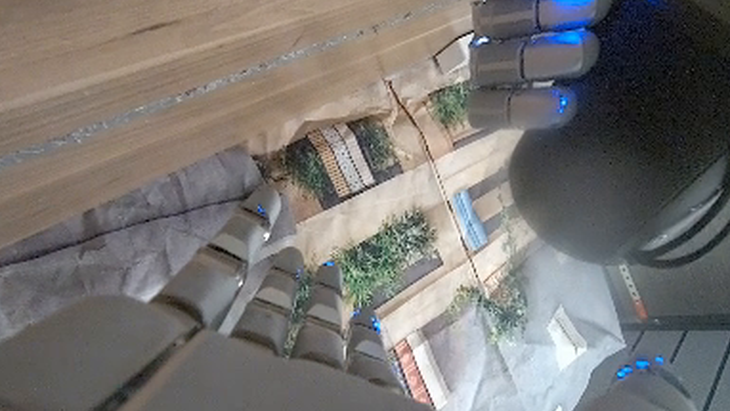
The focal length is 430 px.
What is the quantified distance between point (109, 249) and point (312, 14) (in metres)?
0.392

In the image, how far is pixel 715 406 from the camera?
166.6cm

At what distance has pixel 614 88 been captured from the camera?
17.3 cm

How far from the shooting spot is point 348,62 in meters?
0.611

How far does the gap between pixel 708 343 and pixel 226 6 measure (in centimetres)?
253.2

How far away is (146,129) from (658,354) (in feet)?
8.198

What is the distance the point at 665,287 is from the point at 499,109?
2.490m

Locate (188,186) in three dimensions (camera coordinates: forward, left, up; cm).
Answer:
(63.1, 26.1, 2.3)

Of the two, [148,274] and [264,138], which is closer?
[148,274]

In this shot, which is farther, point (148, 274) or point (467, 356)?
point (467, 356)

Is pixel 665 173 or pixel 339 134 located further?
pixel 339 134

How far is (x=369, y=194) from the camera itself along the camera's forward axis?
0.786 metres

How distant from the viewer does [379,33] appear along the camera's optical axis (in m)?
0.576

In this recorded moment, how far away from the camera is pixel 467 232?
0.899m

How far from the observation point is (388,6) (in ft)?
1.634

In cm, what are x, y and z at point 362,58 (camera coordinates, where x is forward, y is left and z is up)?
(63.1, 0.5, 18.8)

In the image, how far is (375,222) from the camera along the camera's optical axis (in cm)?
77.9

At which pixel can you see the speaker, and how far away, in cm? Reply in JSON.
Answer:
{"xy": [704, 81], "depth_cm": 14.8}
